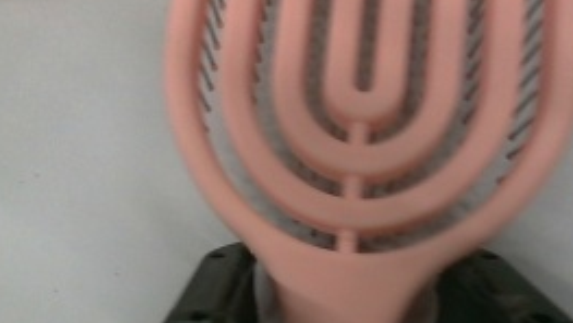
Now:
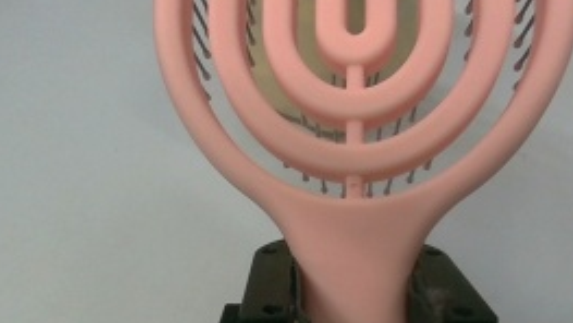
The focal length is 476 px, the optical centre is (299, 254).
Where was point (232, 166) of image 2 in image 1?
moved
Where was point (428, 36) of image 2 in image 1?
moved
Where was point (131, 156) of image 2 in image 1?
out of view
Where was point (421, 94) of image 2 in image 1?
moved
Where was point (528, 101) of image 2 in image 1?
moved
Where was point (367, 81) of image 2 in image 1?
moved
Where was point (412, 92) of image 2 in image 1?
moved
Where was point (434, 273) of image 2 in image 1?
on the gripper
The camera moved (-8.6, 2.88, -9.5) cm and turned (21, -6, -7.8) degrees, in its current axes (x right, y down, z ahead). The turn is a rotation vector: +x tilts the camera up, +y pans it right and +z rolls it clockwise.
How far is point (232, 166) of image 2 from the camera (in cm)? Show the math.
Same point in image 1: it moved, so can't triangulate
Depth ≈ 8.6 cm
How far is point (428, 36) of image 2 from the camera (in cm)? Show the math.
Same point in image 1: it moved, so can't triangulate
Depth ≈ 8.3 cm
